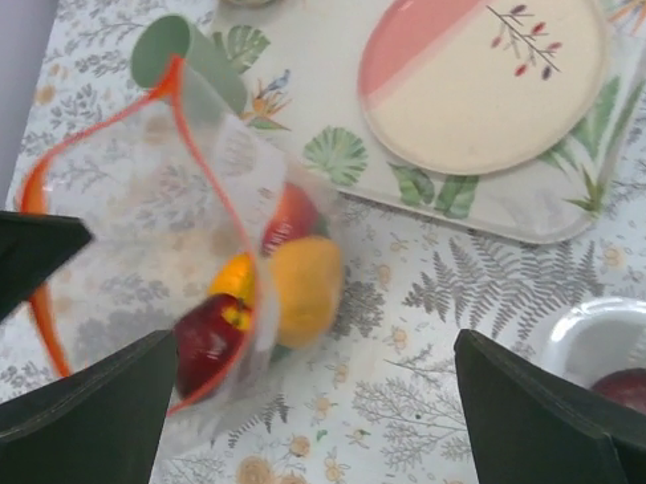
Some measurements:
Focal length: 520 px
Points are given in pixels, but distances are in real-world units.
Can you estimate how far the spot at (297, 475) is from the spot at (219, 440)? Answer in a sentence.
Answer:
That's roughly 9.0 cm.
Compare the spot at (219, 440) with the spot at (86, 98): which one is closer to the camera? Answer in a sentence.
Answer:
The spot at (219, 440) is the nearer one.
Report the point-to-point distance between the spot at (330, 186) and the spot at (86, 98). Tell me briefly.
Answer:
39.4 cm
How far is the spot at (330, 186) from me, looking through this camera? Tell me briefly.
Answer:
Looks like 50.7 cm.
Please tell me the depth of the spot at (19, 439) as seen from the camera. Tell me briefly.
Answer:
Around 7.1 cm.
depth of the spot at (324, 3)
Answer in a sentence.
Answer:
I'd say 56.1 cm.
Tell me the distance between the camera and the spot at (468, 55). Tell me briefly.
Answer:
47.0 cm, roughly.
